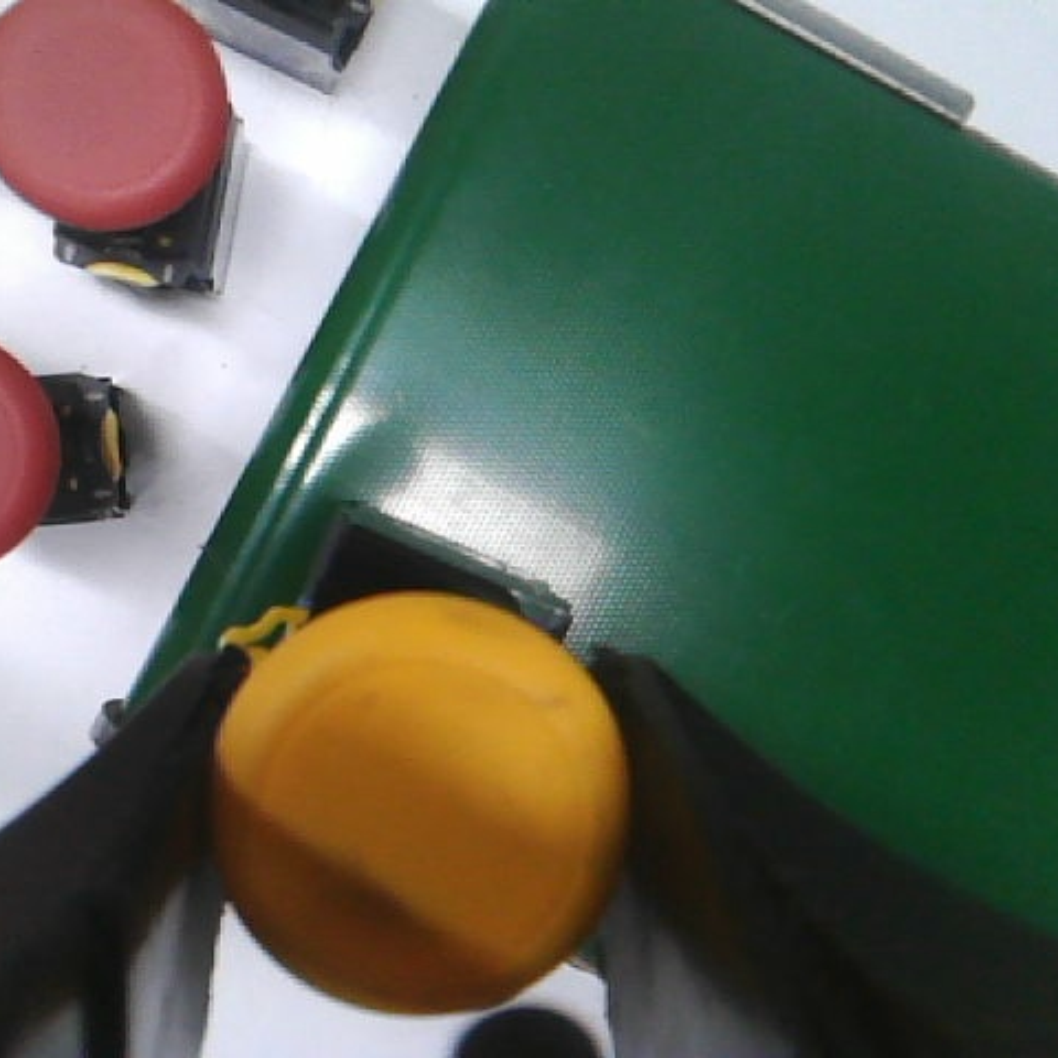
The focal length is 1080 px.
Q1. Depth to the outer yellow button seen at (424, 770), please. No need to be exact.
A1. 10 centimetres

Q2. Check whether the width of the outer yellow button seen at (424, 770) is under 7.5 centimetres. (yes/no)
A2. Yes

